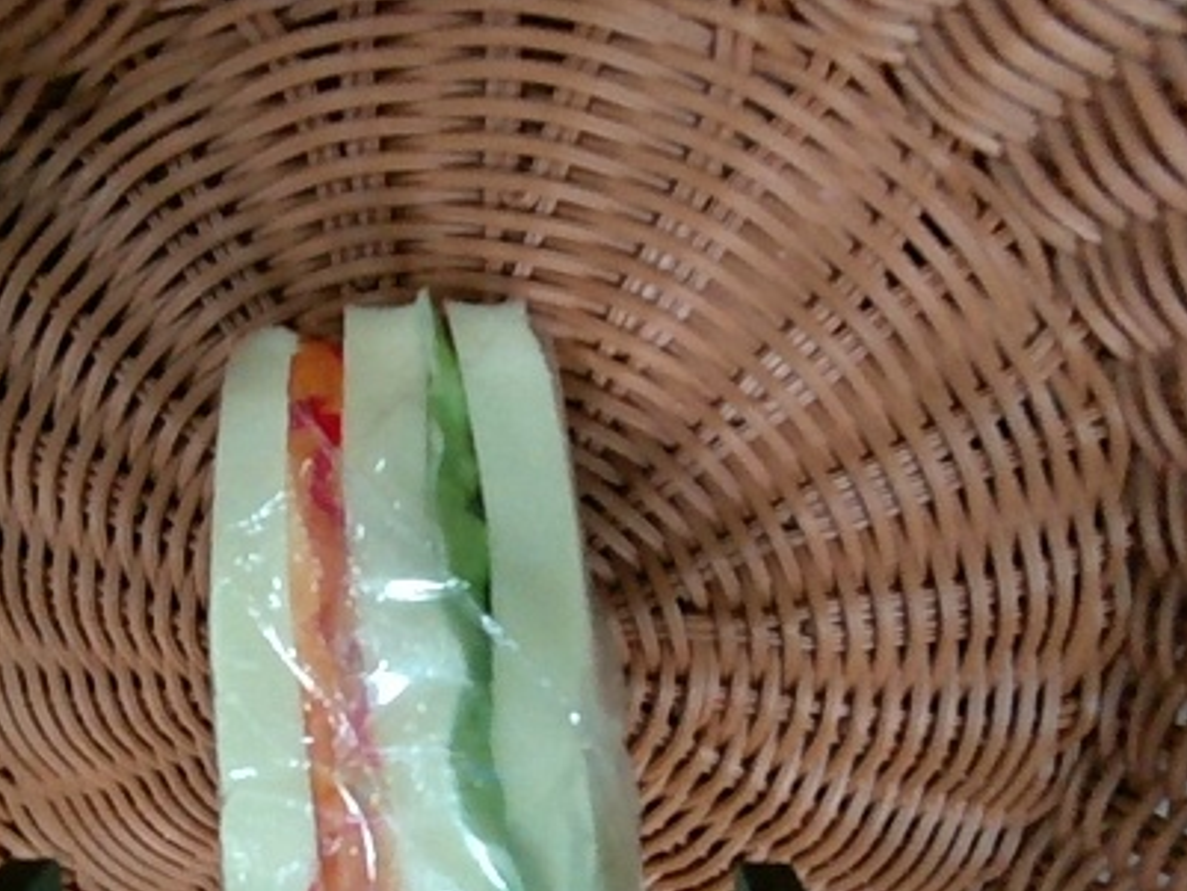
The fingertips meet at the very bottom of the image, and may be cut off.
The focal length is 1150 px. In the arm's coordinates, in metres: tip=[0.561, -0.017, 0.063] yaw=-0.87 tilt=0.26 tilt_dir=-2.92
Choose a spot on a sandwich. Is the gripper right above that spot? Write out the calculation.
Sandwich: at (427, 797)
Spot straight below the gripper: (408, 880)
Error right in the image ≈ 0.006 m
Error up in the image ≈ 0.027 m
Image right, in the arm's axes = (cos(yaw), sin(yaw)) = (cos(-0.87), sin(-0.87)) = (0.645, -0.764)
Image up, in the arm's axes = (-sin(yaw), cos(yaw)) = (0.764, 0.645)
Move = error right * image right + error up * image up = 0.006 * (0.645, -0.764) + 0.027 * (0.764, 0.645) = (0.024, 0.013) m
New position = tip + move = (0.561, -0.017) + (0.024, 0.013) = (0.585, -0.004) m
Length of the move = sqrt(0.024^2 + 0.013^2) = 0.027 m
Lined up (within 0.02 m)? 0.027 >= 0.02, so no
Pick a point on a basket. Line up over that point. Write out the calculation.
Basket: at (960, 377)
Spot straight below the gripper: (408, 880)
Error right in the image ≈ 0.078 m
Error up in the image ≈ 0.063 m
Image right, in the arm's axes = (cos(yaw), sin(yaw)) = (cos(-0.87), sin(-0.87)) = (0.645, -0.764)
Image up, in the arm's axes = (-sin(yaw), cos(yaw)) = (0.764, 0.645)
Move = error right * image right + error up * image up = 0.078 * (0.645, -0.764) + 0.063 * (0.764, 0.645) = (0.098, -0.019) m
New position = tip + move = (0.561, -0.017) + (0.098, -0.019) = (0.659, -0.036) m
Length of the move = sqrt(0.098^2 + (-0.019)^2) = 0.100 m
Lined up before moving (within 0.02 m)? 0.100 >= 0.02, so no
